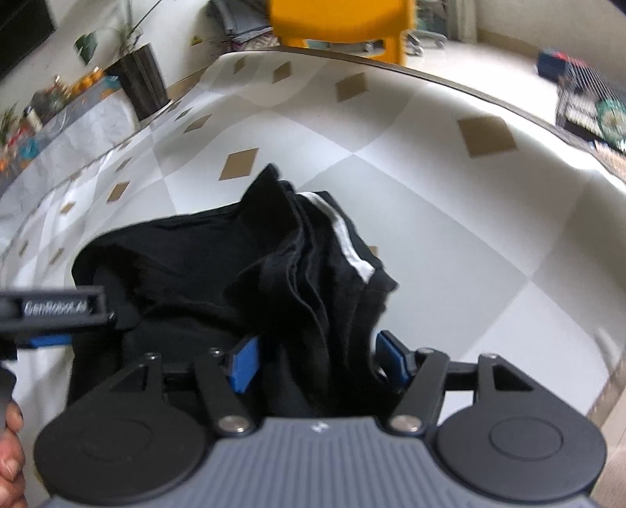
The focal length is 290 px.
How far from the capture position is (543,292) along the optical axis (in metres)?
0.14

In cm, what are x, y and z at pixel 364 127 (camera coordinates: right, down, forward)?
(4.6, -14.5, 27.0)

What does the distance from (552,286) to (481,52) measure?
6.537 feet

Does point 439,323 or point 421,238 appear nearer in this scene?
point 439,323

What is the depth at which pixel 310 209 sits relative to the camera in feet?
0.56

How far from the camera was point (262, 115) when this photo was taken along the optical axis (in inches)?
13.80

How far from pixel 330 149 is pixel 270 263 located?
0.17 m

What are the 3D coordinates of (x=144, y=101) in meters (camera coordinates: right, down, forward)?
(-0.933, -0.903, 1.154)

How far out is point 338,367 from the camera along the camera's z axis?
0.429ft

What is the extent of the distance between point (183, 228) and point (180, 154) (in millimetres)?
227

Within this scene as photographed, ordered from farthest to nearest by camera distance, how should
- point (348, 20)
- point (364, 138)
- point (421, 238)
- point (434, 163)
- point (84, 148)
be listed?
point (84, 148), point (348, 20), point (364, 138), point (434, 163), point (421, 238)

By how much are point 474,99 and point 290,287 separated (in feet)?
0.80

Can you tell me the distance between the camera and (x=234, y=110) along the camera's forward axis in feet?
1.28

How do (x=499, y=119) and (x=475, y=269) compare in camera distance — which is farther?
(x=499, y=119)

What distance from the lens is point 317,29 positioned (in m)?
0.38

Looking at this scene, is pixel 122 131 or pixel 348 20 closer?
pixel 348 20

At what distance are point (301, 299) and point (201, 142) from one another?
0.33 meters

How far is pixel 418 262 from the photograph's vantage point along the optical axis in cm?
18.2

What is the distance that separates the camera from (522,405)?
0.06 meters

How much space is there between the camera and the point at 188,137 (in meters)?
0.38

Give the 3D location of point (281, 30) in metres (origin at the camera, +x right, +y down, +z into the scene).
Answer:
(-0.072, -0.455, 0.410)

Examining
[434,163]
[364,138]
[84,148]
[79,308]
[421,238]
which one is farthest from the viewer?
[84,148]

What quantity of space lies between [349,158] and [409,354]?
204mm
